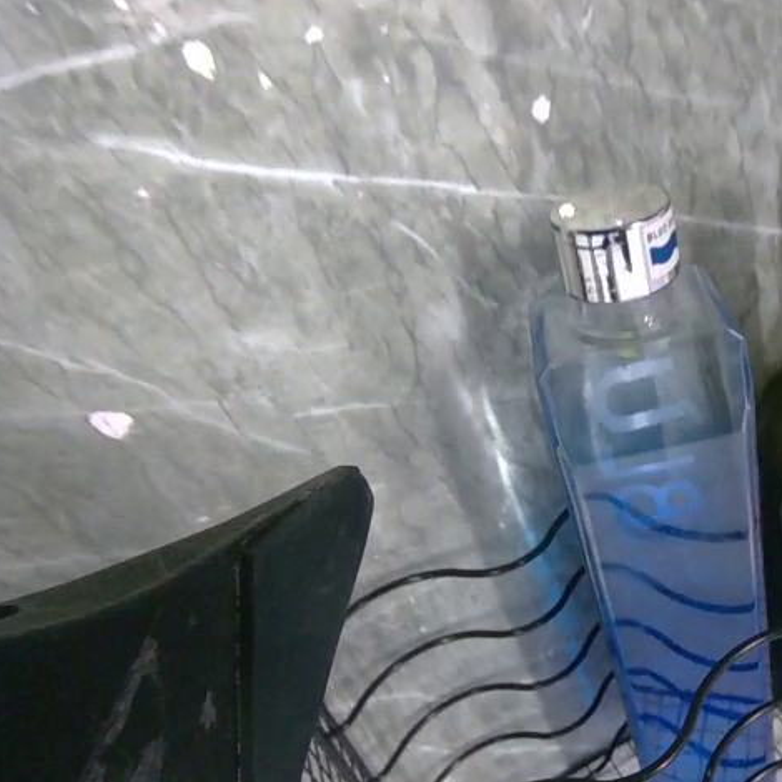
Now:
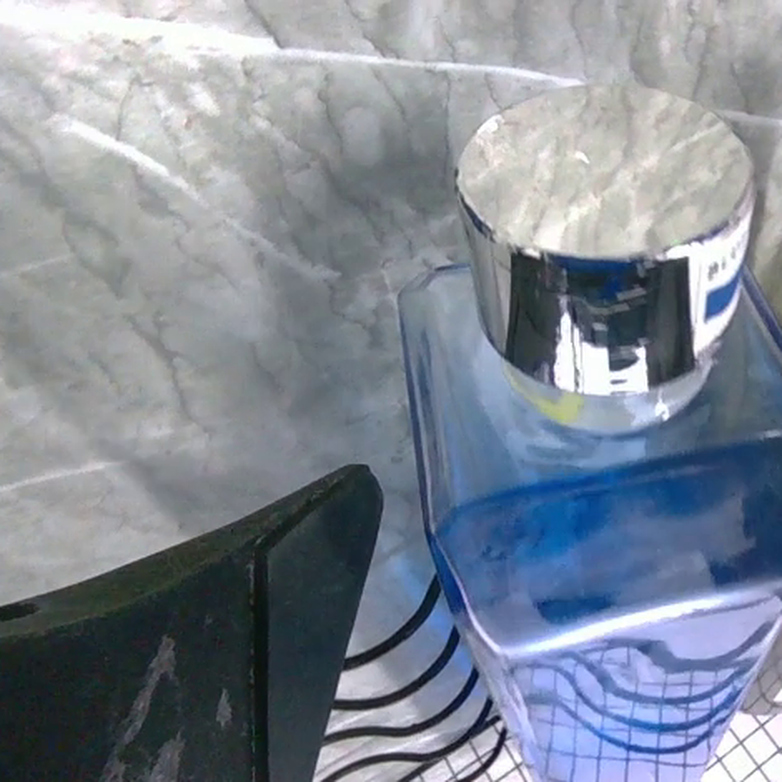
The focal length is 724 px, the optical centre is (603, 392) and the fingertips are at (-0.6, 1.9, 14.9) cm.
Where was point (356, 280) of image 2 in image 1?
[507, 309]
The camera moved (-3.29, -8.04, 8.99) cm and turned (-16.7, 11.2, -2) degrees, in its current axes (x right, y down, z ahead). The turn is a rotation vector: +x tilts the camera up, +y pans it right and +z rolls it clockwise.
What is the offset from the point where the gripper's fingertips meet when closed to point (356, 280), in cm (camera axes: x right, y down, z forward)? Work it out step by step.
Same point in image 1: (507, 309)
Lens distortion: small
Corrected for the turn = (507, 309) rotated by (16.7, -11.2, 2) degrees = (349, 64)
Shift in y = 64 − 280 = -216 px
Pixels from centre = 64 − 392 = -328 px
Depth = (focal length × move down − pixels from centre × move ahead) ÷ shift = (724 × (-8.04) − (-328) × 8.99) ÷ (-216) = (-5820.96 − (-2948.72)) ÷ (-216) = -2872.24 ÷ (-216) = 13.3 cm
Right of the camera = (x − centre x) × depth ÷ focal length = (356 − 603) × 13.3 ÷ 724 = -4.5 cm
Down from the camera = (y − centre y) × depth ÷ focal length = (280 − 392) × 13.3 ÷ 724 = -2.1 cm
From the fingertips = (right, down, depth) − fingertips = (-4.5, -2.1, 13.3) − (-0.6, 1.9, 14.9) = (-3.9, -4.0, -1.6) cm
Between the fingers? no
